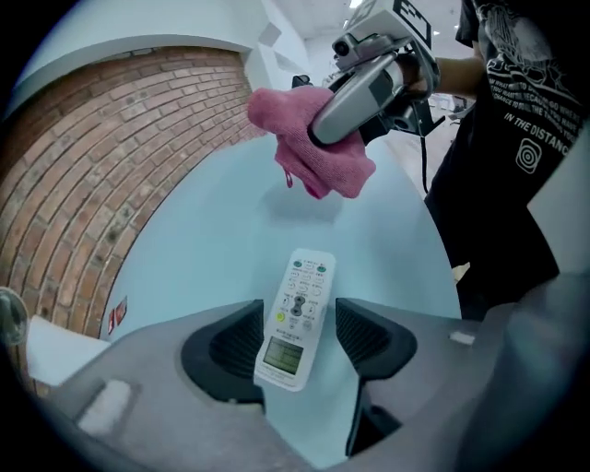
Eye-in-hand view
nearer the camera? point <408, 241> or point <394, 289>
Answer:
point <394, 289>
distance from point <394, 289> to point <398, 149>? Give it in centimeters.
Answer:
229.2
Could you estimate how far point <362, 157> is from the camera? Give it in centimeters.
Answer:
11.4
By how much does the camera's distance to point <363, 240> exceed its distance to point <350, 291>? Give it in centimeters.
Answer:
2.8
